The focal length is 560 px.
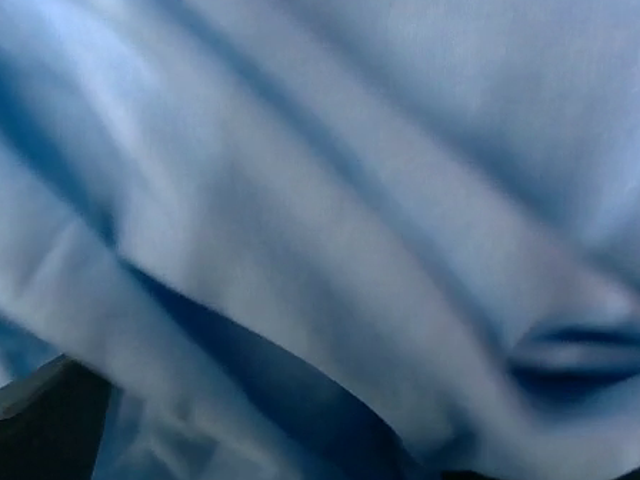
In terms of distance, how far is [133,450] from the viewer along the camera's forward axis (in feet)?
0.584

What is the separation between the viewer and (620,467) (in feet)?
0.232

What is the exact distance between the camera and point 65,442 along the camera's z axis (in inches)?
4.28

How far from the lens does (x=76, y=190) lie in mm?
175

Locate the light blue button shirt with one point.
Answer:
(309,147)

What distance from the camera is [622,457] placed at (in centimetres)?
7.5

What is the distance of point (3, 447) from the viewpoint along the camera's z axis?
3.30 inches

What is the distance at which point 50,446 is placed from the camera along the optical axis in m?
0.102

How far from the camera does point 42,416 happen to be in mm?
99
